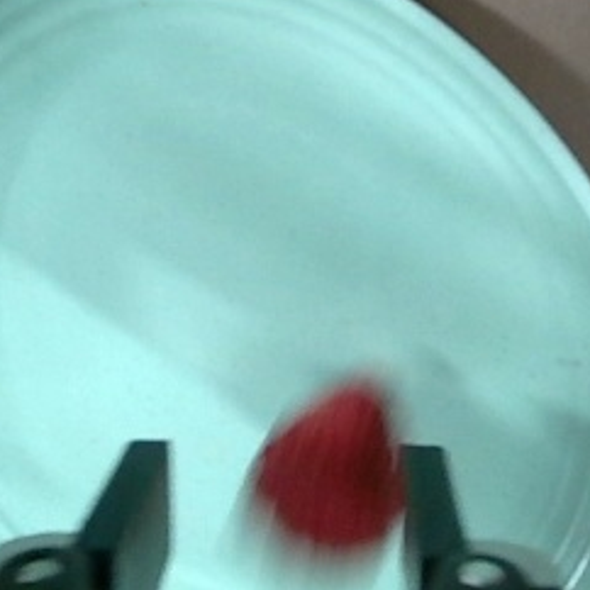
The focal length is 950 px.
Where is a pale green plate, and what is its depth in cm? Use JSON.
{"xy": [162, 188], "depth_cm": 20.0}
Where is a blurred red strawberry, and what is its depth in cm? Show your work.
Pixel: (327, 466)
Opposite edges: (277, 526), (393, 436)
Span in the image = √((393 - 277)² + (526 - 436)²) = 147 px
True span ≈ 2.8 cm
Depth = focal length × true span / span in the image = 950 × 2.8 / 147 = 18.1 cm
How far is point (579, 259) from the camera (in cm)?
16.5
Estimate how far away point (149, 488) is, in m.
0.14
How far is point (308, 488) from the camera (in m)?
0.18
